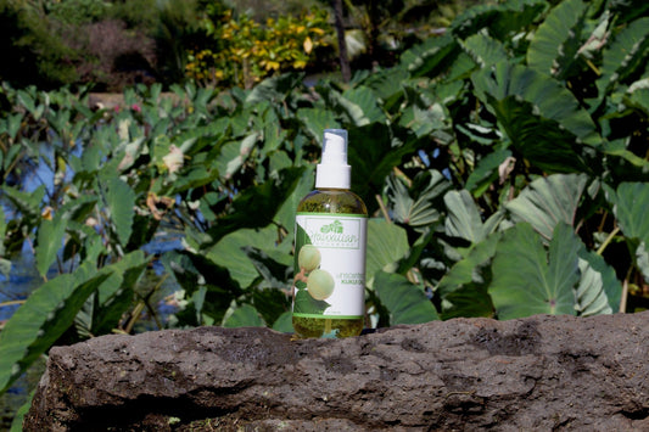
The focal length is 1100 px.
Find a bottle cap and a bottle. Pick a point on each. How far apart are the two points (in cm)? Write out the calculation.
Bottle cap: pixel (334, 162), depth ≈ 87.5 cm
Bottle: pixel (329, 248), depth ≈ 85.1 cm
Gap in the image plane ≈ 6.8 cm
Depth gap = 87.5 - 85.1 = 2.4 cm
Distance = √(gap in the image plane² + depth gap²) = √(6.8² + 2.4²) = 7.2 cm
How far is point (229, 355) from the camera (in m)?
0.85
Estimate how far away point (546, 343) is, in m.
0.85
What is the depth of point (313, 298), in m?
0.85
